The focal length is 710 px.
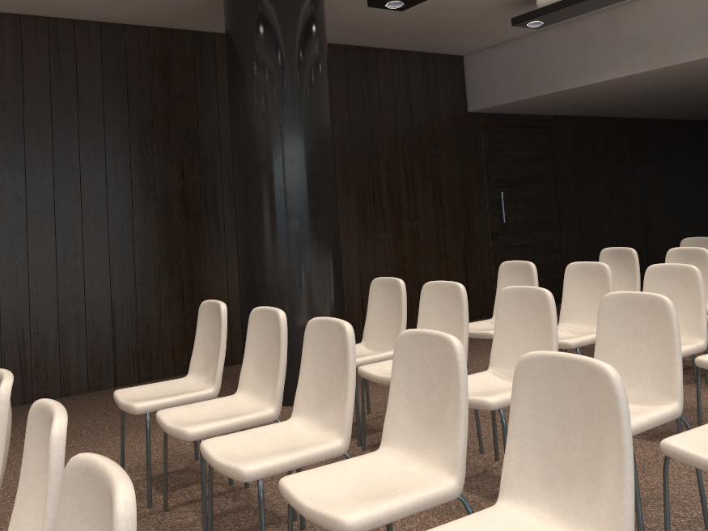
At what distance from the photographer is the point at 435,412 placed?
2.50 meters

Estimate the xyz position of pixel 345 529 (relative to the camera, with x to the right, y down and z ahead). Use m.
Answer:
(-0.02, 0.72, 2.10)

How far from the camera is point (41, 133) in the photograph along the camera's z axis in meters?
5.76

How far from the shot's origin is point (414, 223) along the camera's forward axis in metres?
7.97

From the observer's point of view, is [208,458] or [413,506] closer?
[413,506]

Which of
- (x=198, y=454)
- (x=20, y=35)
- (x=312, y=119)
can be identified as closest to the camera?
(x=198, y=454)

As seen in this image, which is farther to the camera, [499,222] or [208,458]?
[499,222]

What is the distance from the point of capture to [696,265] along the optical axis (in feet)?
17.9

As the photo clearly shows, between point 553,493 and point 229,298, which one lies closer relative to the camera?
point 553,493

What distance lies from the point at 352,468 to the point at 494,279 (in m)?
6.39

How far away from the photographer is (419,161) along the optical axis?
800 centimetres

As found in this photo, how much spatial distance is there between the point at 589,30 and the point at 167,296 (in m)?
4.81

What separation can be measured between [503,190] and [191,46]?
427 centimetres

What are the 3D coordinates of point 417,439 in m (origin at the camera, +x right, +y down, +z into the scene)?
(0.22, 0.59, 2.55)

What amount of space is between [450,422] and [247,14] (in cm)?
372

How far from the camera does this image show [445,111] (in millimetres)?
8203

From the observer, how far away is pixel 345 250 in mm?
7463

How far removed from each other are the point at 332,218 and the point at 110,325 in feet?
7.34

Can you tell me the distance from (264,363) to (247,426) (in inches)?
15.6

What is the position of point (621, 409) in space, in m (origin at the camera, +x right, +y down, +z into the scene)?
(0.65, 0.35, 1.81)

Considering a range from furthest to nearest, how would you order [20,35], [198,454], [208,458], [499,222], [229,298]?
[499,222] → [229,298] → [20,35] → [198,454] → [208,458]

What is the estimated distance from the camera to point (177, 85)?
20.9ft

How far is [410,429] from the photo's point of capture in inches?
102
